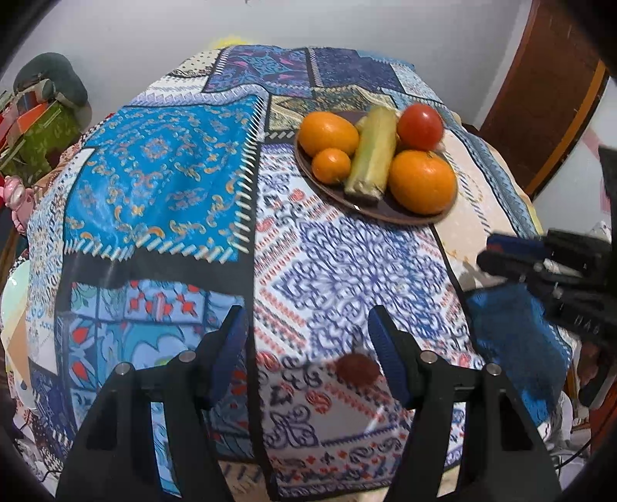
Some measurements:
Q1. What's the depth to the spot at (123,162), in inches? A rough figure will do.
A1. 7 in

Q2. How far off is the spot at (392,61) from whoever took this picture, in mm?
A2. 456 mm

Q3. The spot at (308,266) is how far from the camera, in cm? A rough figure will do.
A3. 18 cm

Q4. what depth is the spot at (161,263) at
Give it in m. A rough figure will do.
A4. 0.15 m

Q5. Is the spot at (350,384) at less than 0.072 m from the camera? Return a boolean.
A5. false

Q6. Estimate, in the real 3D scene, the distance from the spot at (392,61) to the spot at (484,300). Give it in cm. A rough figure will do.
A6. 61 cm

